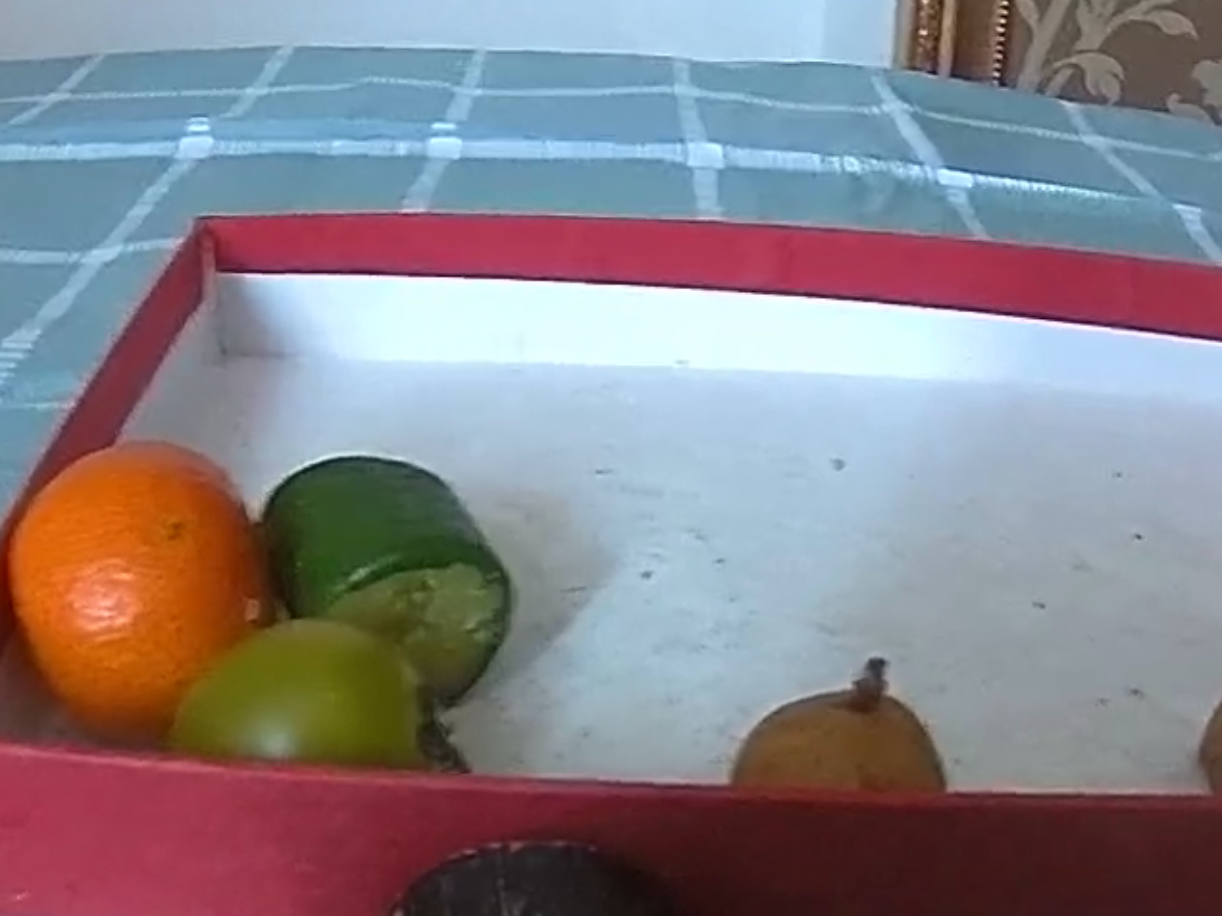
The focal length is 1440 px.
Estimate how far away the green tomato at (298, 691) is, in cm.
18.0
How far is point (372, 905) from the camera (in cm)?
17.5
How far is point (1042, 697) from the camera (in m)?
0.231
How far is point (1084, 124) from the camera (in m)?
0.577
